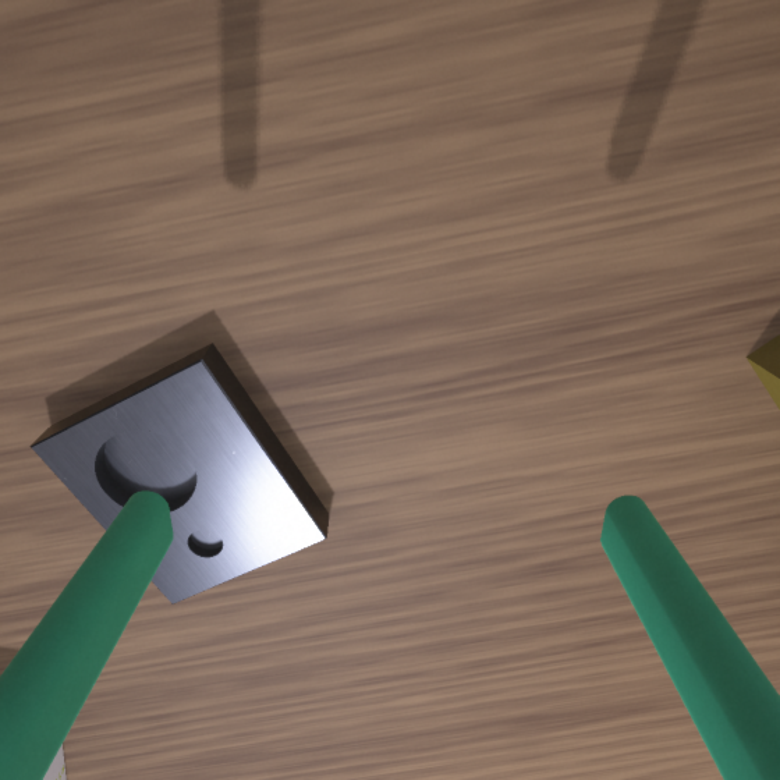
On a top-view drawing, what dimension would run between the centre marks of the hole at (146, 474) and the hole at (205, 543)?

~28 mm

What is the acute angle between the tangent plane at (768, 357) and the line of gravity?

~0 degrees

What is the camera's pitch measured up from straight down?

~25 degrees

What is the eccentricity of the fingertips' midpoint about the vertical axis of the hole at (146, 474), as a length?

~69 mm

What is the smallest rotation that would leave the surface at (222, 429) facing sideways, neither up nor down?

~90 degrees

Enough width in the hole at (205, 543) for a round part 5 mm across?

Yes

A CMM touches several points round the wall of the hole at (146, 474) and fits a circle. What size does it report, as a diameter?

~27 mm

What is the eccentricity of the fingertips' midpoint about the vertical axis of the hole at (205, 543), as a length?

~71 mm

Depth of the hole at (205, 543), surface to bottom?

~4 mm

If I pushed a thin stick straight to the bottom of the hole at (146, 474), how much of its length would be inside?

~6 mm

